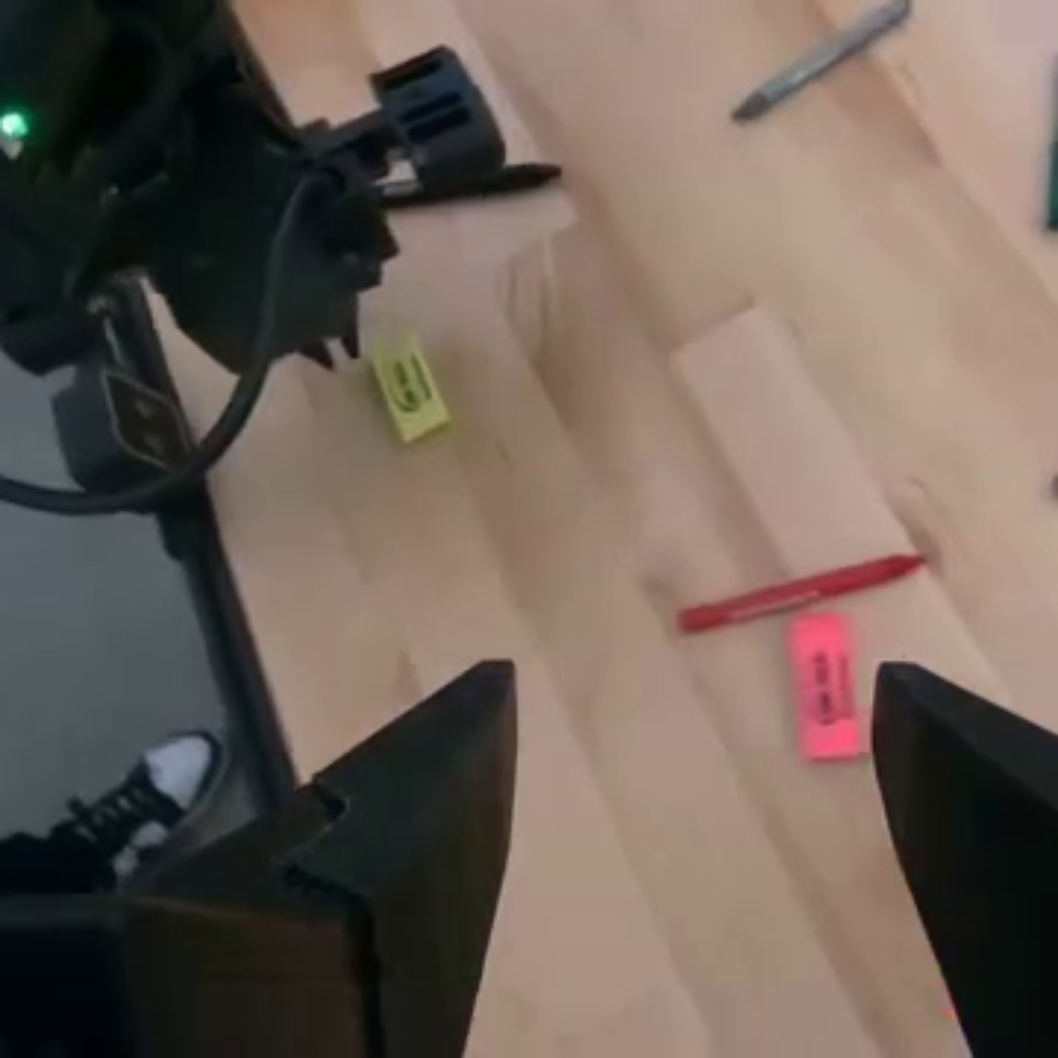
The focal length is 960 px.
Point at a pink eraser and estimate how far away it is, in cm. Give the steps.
Location: (821, 633)
Edges: (820, 612), (834, 755)
Size in pixels = √((834 − 820)² + (755 − 612)²) = 144 px
Physical size ≈ 4.9 cm
Distance from the camera = focal length × physical size ÷ size in pixels = 960 × 4.9 ÷ 144 = 32.7 cm
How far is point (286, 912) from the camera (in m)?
0.055
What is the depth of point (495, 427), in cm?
38.7
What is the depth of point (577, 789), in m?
0.335
